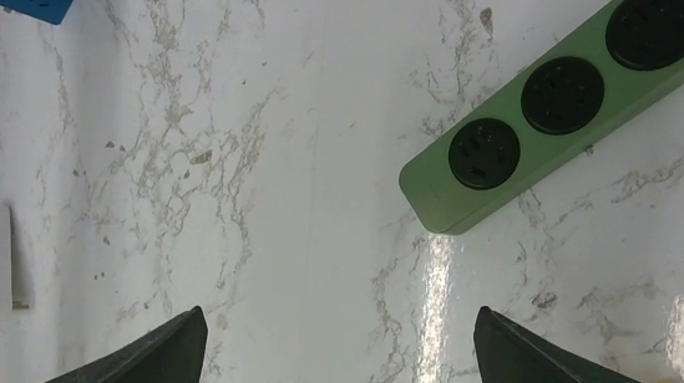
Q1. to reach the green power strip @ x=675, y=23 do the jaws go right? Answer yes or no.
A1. yes

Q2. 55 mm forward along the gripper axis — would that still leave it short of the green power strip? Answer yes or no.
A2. yes

